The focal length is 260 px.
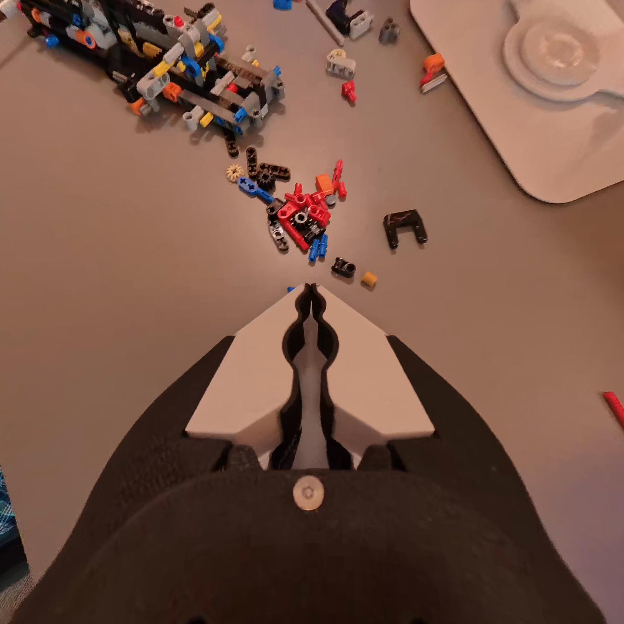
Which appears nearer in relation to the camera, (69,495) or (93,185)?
(69,495)

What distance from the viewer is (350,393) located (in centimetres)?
7.3

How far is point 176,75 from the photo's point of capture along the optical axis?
19.0 cm

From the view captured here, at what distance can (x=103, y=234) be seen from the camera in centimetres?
17.6

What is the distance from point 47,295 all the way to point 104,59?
17.7 centimetres

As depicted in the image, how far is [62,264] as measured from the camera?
6.72 inches

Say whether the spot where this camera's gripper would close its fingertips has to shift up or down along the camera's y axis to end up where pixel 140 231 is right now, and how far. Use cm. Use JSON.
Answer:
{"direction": "up", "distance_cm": 4.0}

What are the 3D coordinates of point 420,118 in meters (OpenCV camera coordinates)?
(0.084, -0.151, 0.205)

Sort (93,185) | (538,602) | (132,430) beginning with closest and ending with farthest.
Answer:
(538,602) < (132,430) < (93,185)

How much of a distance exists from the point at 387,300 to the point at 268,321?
0.10 metres

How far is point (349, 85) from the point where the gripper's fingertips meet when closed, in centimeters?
16.7

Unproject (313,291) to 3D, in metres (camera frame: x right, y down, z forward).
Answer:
(0.001, -0.010, 0.125)

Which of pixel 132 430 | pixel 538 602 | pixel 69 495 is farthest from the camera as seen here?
pixel 69 495

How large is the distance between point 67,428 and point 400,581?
0.632ft

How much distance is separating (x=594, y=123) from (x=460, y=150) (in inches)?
4.36

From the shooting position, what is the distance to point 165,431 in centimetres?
6.3

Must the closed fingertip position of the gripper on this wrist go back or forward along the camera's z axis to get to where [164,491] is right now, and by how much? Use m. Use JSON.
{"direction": "back", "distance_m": 0.100}

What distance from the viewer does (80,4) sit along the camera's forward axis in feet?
0.57

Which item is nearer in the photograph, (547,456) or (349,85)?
(547,456)

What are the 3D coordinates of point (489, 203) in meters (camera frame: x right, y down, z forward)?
(0.130, -0.079, 0.192)

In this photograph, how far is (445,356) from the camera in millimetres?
168

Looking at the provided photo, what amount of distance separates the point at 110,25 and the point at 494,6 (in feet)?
1.03

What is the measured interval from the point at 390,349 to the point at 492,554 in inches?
2.13

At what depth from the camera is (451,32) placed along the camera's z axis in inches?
8.61

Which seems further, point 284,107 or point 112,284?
point 284,107

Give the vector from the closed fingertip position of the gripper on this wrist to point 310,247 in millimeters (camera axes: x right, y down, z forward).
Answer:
(-2, -29, 27)

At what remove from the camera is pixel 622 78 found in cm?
21.2
